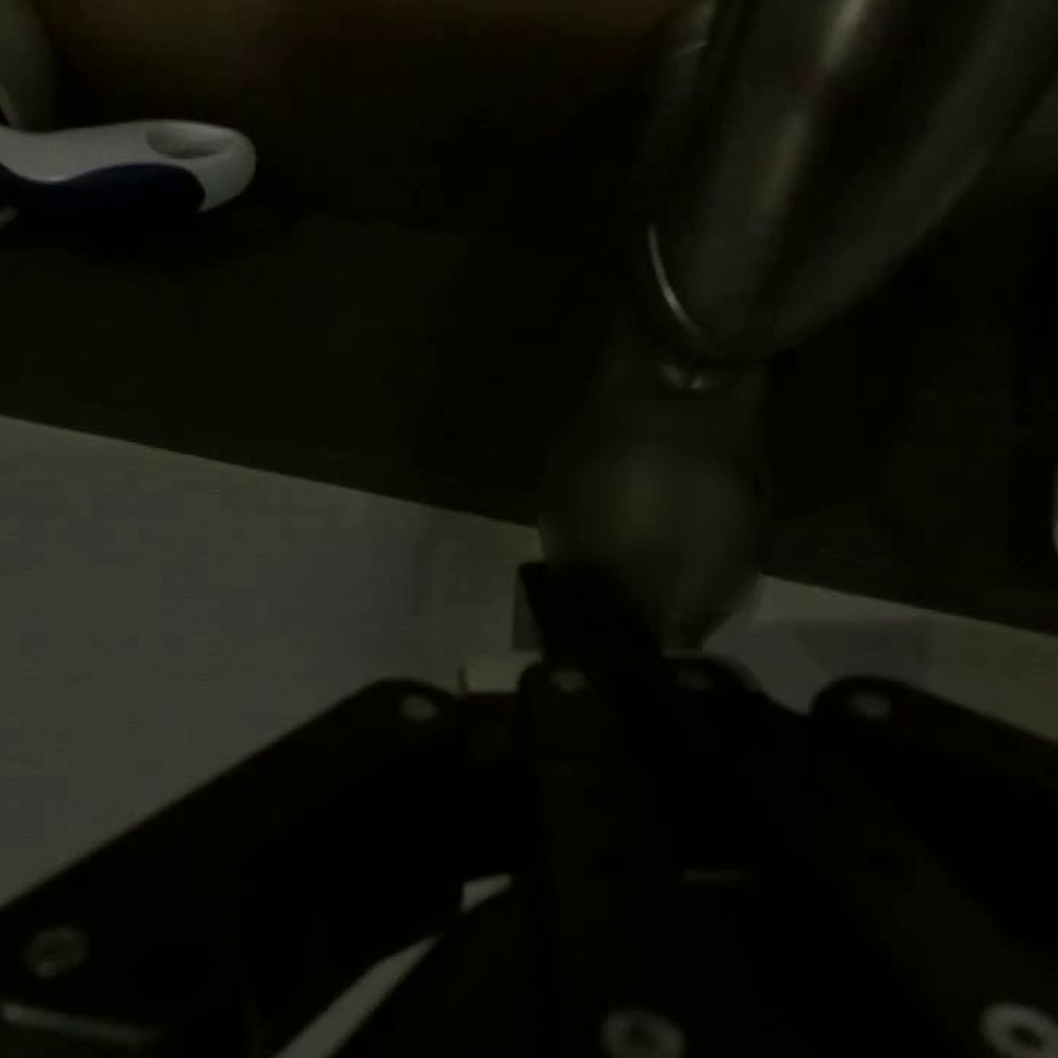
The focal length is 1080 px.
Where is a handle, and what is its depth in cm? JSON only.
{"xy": [141, 166], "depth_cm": 34.8}
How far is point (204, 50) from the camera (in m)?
0.36
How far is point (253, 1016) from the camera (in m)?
0.09
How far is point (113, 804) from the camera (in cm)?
34.1
